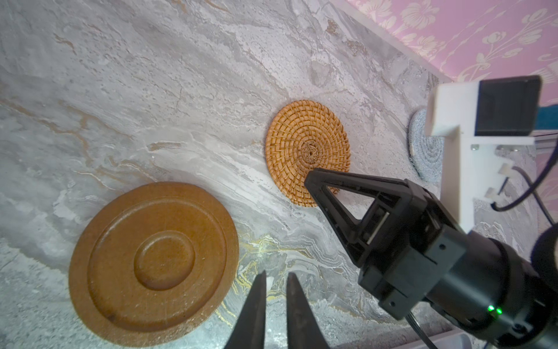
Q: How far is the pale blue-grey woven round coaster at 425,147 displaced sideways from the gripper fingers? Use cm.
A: Right 23.0 cm
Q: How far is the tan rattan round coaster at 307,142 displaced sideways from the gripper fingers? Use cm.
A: Right 3.5 cm
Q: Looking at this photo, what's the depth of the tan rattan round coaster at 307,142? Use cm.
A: 21.3 cm
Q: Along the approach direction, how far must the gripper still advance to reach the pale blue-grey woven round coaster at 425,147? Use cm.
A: 21.8 cm
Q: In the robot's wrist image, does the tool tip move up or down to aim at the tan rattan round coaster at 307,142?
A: Up
